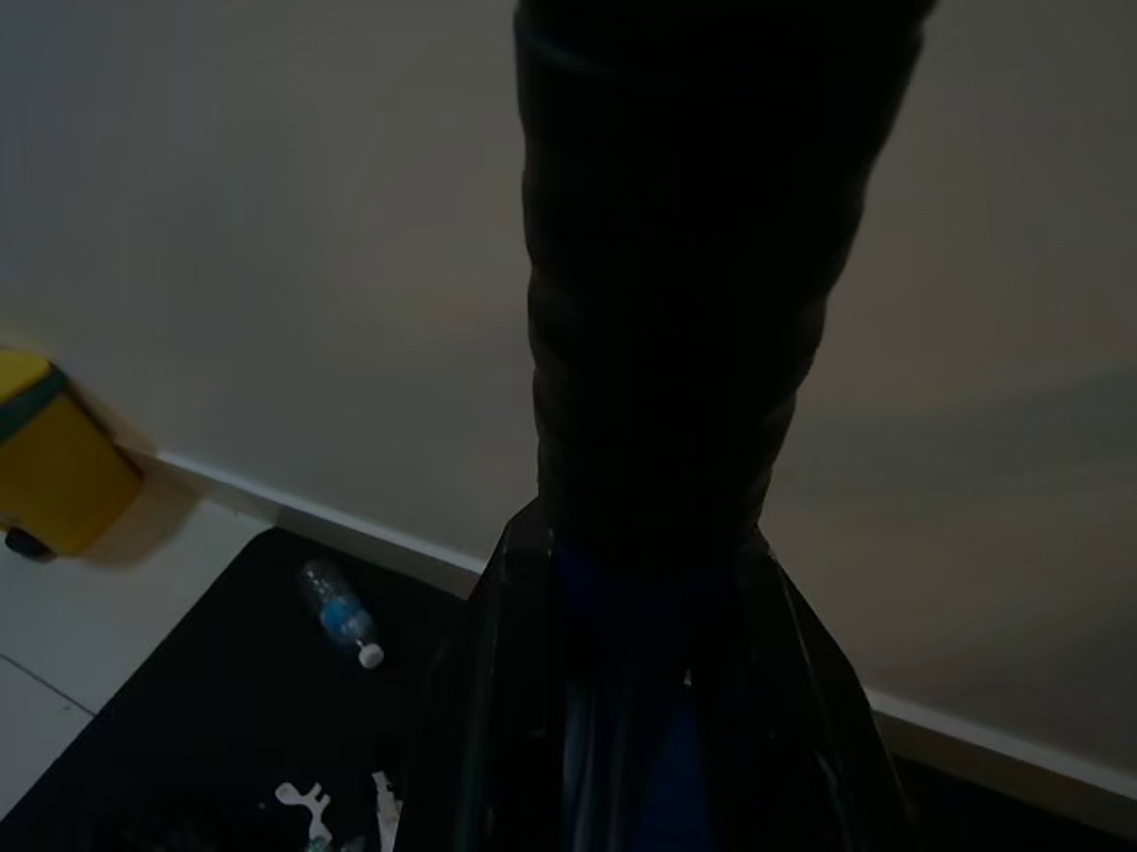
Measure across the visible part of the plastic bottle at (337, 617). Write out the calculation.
Actual span ≈ 5.7 cm
Edges: (322, 627), (361, 602)
Span in the image = √((361 - 322)² + (627 - 602)²) = 46 px
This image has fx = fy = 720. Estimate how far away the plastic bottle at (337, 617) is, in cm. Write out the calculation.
Depth = focal length × actual span / span in the image = 720 × 5.7 / 46 = 89.2 cm
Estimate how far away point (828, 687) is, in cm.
6.7
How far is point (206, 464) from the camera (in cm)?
112.6
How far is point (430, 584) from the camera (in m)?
1.01
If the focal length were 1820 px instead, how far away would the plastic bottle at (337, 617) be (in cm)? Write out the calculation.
Depth = focal length × actual span / span in the image = 1820 × 5.7 / 46 = 225.5 cm
